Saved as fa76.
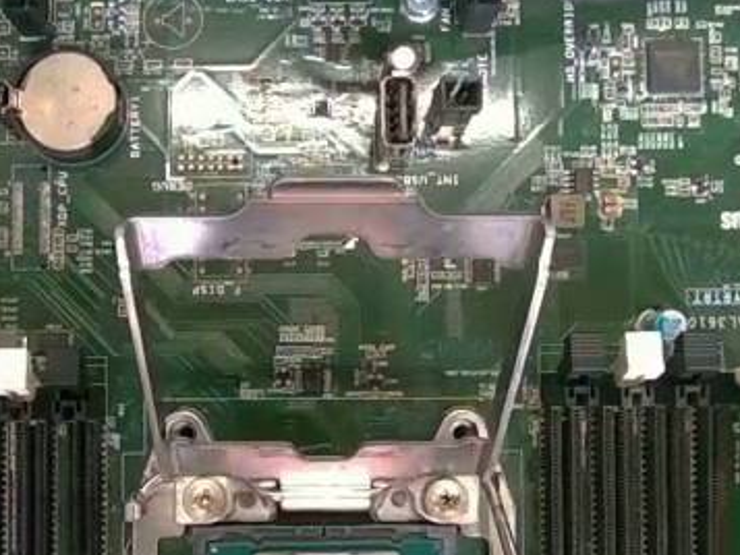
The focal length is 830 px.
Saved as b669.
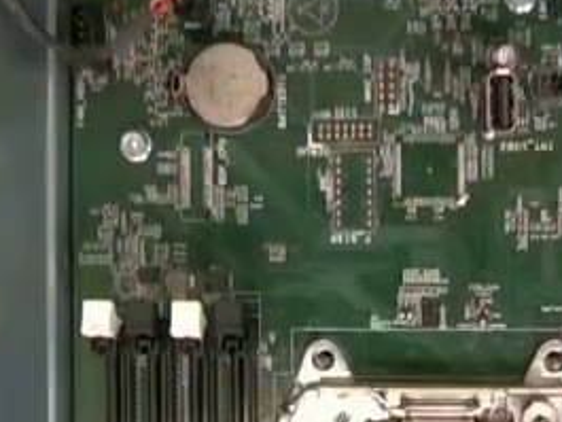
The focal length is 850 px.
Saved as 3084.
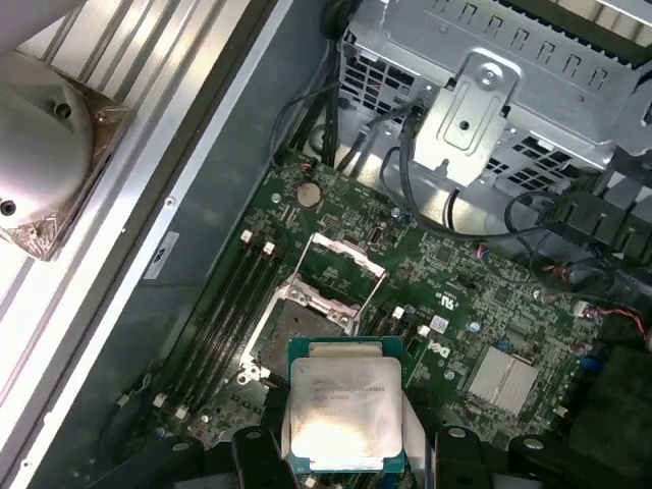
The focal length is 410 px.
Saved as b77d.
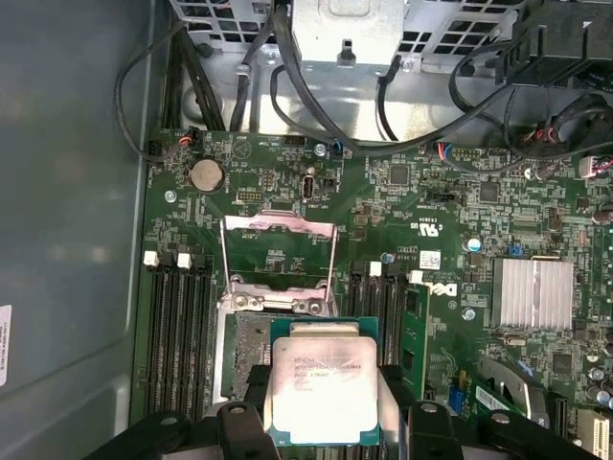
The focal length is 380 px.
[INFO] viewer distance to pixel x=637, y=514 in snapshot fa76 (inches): 6.4
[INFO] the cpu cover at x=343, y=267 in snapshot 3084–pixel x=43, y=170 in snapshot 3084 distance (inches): 10.0
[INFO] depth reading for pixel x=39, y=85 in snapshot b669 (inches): 8.0
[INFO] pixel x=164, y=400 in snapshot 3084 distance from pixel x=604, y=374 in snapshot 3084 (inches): 13.2
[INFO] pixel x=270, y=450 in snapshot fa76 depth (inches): 6.3
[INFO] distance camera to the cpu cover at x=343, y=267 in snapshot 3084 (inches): 13.3
